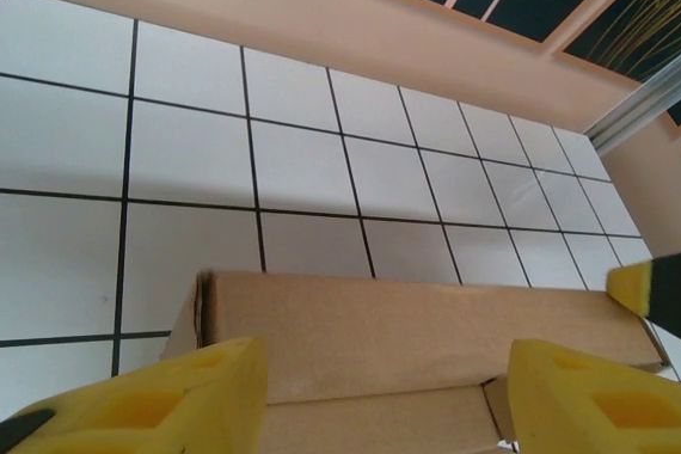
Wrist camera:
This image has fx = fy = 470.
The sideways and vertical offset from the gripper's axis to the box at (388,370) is 0.002m to the right and 0.083m down.
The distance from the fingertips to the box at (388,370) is 0.111m.
